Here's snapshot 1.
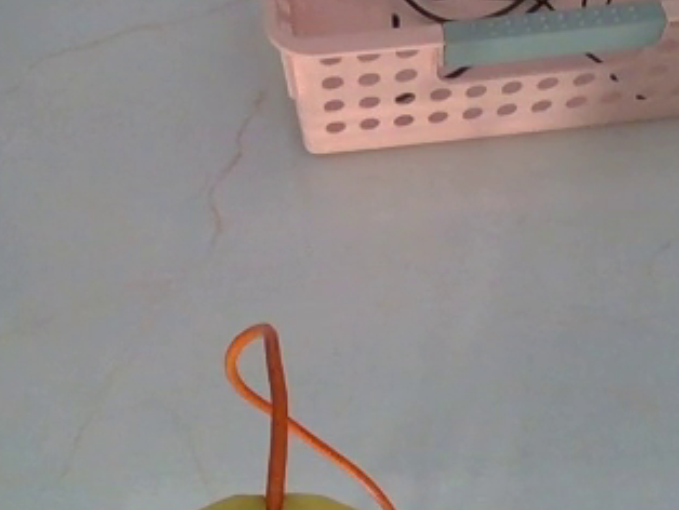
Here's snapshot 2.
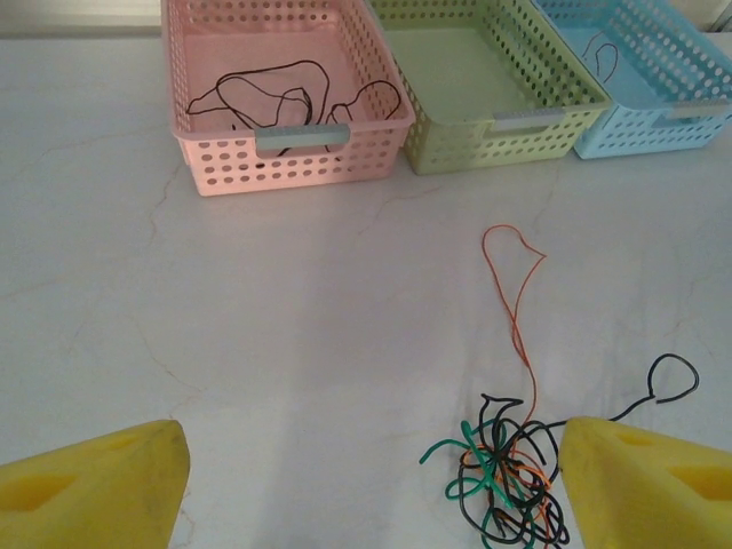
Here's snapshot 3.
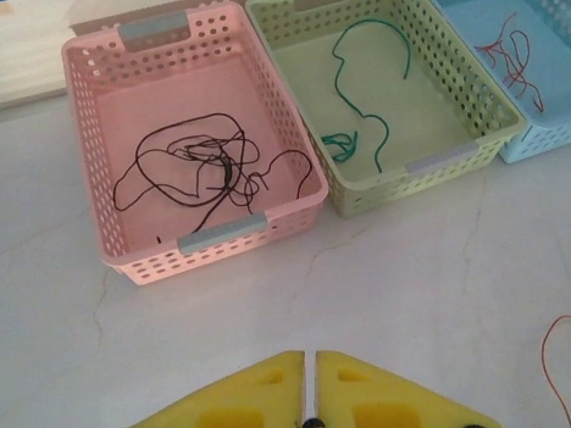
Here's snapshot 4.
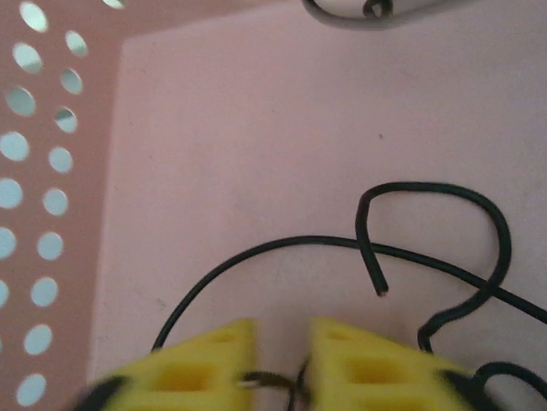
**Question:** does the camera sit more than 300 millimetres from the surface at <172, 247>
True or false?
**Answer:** False.

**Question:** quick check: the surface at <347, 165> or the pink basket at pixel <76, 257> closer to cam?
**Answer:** surface at <347, 165>

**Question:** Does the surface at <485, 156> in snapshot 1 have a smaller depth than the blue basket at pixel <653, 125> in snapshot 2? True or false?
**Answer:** True.

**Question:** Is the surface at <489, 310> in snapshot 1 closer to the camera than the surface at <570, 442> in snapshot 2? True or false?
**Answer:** False.

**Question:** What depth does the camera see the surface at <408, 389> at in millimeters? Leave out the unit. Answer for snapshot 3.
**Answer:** 75

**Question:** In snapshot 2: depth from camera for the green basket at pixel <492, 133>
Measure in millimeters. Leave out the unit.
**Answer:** 439

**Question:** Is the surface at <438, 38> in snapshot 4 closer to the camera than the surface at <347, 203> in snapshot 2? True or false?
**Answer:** True.

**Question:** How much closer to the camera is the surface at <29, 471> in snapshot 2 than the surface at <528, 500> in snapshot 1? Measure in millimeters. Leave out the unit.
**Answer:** 240

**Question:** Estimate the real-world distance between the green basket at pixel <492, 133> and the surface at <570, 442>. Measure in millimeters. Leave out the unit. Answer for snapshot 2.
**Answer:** 397

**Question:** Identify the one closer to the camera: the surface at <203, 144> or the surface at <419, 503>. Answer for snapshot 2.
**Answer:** surface at <419, 503>

